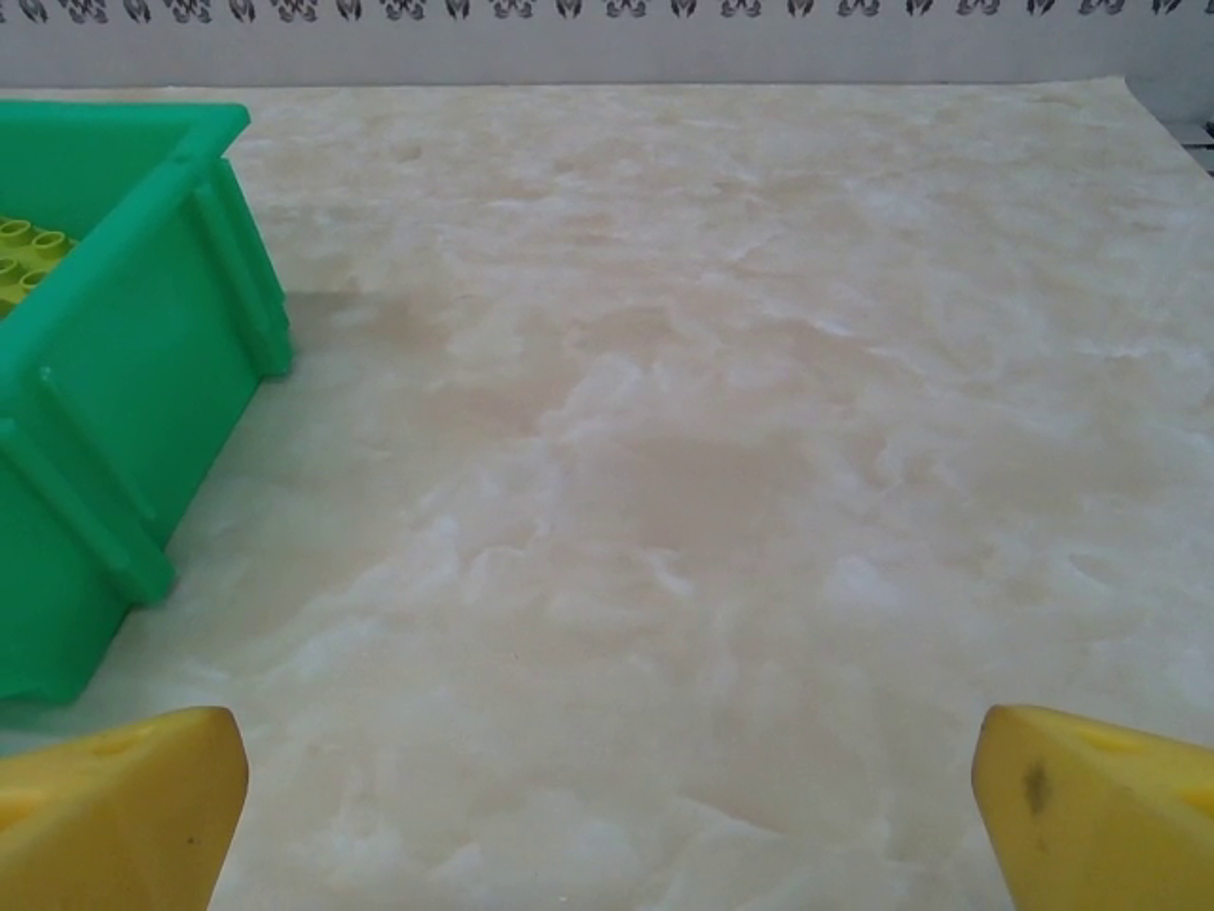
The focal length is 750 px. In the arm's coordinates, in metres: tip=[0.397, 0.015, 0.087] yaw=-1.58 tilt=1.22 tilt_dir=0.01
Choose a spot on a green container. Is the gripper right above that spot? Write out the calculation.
Green container: pixel (137, 355)
Spot straight below the gripper: (628, 906)
Error right in the picture ≈ -0.120 m
Error up in the picture ≈ 0.111 m
Picture right, in the arm's axes = (cos(yaw), sin(yaw)) = (cos(-1.58), sin(-1.58)) = (-0.009, -1.000)
Picture up, in the arm's axes = (-sin(yaw), cos(yaw)) = (1.000, -0.009)
Move = error right × picture right + error up × picture up = -0.120 × (-0.009, -1.000) + 0.111 × (1.000, -0.009) = (0.112, 0.119) m
Goal = tip + move = (0.397, 0.015) + (0.112, 0.119) = (0.509, 0.134) m
Length of the move = √(0.112² + 0.119²) = 0.163 m
Lined up (within 0.02 m)? 0.163 ≥ 0.02, so no
